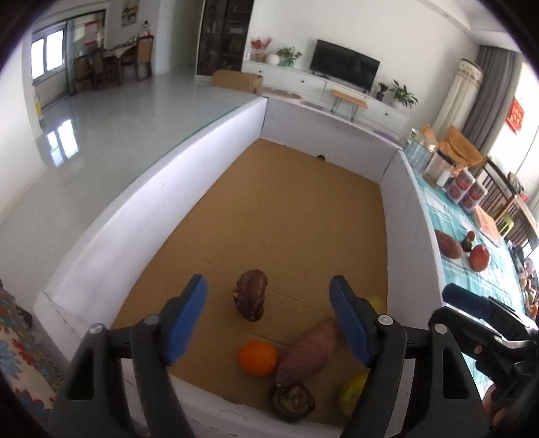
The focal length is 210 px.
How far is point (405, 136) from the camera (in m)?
2.257
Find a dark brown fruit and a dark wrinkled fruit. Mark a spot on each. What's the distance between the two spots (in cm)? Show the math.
Dark brown fruit: pixel (251, 299), depth ≈ 15.6 cm
Dark wrinkled fruit: pixel (292, 401), depth ≈ 12.4 cm
Difference across the image ≈ 9.4 cm
Depth difference = 15.6 - 12.4 = 3.2 cm
Straight-line distance = √(difference across the image² + depth difference²) = √(9.4² + 3.2²) = 9.9 cm
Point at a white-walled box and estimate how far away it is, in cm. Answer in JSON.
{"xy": [162, 188], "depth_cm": 18.3}
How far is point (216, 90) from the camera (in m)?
2.269
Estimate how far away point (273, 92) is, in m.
2.260
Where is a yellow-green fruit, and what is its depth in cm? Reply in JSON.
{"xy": [352, 393], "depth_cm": 13.0}
